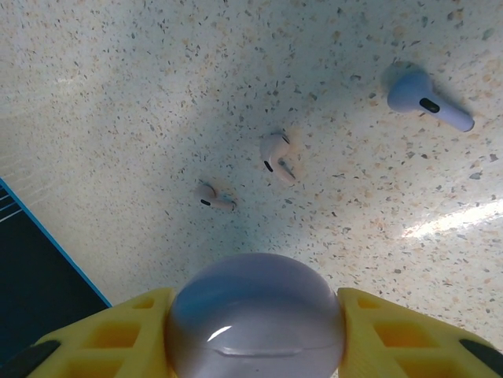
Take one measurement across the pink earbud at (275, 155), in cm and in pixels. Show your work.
Actual size ≈ 2.5 cm
Edges: (272, 134), (279, 178)
Apparent size = √((279 − 272)² + (178 − 134)²) = 45 px
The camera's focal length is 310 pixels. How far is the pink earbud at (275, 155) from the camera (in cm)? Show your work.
Depth = focal length × actual size ÷ apparent size = 310 × 2.5 ÷ 45 = 17.2 cm
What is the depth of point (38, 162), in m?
0.403
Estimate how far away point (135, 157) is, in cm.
26.4
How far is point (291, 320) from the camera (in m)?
0.070
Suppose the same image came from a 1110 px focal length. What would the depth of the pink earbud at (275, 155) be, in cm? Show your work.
Depth = focal length × actual size ÷ apparent size = 1110 × 2.5 ÷ 45 = 61.7 cm
